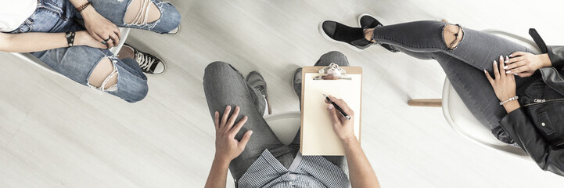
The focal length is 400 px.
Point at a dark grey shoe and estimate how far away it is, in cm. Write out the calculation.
Location: (259, 86)
Edges: (251, 72), (271, 113)
Size in the image = √((271 − 251)² + (113 − 72)²) = 46 px
Real size ≈ 22.1 cm
Depth = focal length × real size / size in the image = 400 × 22.1 / 46 = 192.2 cm
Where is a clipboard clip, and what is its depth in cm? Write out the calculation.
Location: (332, 73)
Edges: (314, 77), (351, 77)
Size in the image = 351 − 314 = 37 px
Real size ≈ 13.2 cm
Depth = focal length × real size / size in the image = 400 × 13.2 / 37 = 142.7 cm
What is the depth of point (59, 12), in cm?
147.4
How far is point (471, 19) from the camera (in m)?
2.041
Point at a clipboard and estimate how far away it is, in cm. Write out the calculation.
Location: (319, 113)
Edges: (314, 154), (340, 66)
Size in the image = √((340 − 314)² + (154 − 66)²) = 92 px
Real size ≈ 32.5 cm
Depth = focal length × real size / size in the image = 400 × 32.5 / 92 = 141.3 cm
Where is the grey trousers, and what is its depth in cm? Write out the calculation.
Location: (458, 63)
Edges: (383, 26), (515, 145)
Size in the image = √((515 − 383)² + (145 − 26)²) = 178 px
Real size ≈ 67.8 cm
Depth = focal length × real size / size in the image = 400 × 67.8 / 178 = 152.4 cm
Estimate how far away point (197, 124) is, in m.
1.999
